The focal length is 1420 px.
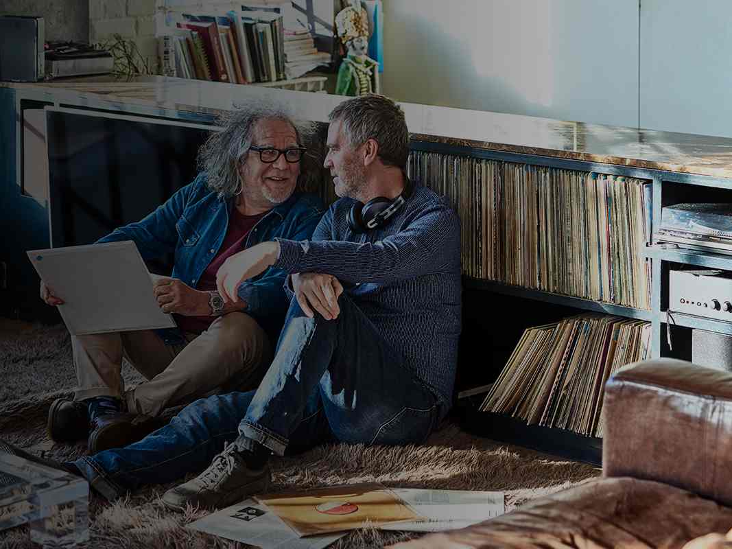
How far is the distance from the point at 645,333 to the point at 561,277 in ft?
0.77

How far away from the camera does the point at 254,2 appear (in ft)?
19.0

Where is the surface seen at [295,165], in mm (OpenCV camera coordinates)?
(-175, -270, 3528)

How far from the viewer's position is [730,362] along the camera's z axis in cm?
306

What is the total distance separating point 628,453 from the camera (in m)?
2.42

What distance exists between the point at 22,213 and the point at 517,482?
219 centimetres

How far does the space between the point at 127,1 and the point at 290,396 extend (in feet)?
8.54

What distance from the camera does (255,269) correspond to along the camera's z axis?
3110 millimetres

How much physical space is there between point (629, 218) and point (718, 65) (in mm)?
2106

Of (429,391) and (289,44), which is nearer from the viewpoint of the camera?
(429,391)

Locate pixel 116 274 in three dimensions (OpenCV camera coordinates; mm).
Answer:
(-600, -1, 3395)

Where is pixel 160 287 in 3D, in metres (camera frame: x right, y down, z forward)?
(-0.50, 0.03, 3.42)

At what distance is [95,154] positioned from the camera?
4.33 m

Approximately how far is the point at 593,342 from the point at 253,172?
925mm

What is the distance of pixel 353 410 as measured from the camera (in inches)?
129

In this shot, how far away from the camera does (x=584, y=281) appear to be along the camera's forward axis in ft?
10.8

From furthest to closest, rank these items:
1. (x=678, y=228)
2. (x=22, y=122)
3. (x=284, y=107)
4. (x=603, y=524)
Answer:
1. (x=22, y=122)
2. (x=284, y=107)
3. (x=678, y=228)
4. (x=603, y=524)

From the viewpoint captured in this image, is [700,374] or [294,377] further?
[294,377]

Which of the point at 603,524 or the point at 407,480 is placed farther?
the point at 407,480

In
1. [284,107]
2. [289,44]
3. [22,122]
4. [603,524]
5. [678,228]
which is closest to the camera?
[603,524]

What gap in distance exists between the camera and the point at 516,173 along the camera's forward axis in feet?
10.9

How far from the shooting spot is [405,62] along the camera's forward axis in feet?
19.9

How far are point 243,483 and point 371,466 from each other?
0.35 m
